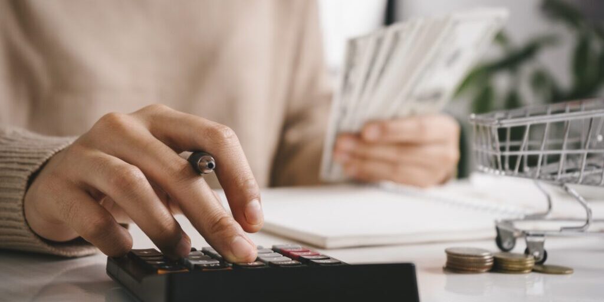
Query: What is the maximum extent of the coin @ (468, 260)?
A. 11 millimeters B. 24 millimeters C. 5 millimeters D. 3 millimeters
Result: B.
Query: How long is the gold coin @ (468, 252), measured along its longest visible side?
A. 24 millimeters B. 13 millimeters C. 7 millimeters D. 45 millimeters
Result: A.
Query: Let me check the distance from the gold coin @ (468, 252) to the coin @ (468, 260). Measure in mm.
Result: 10 millimeters
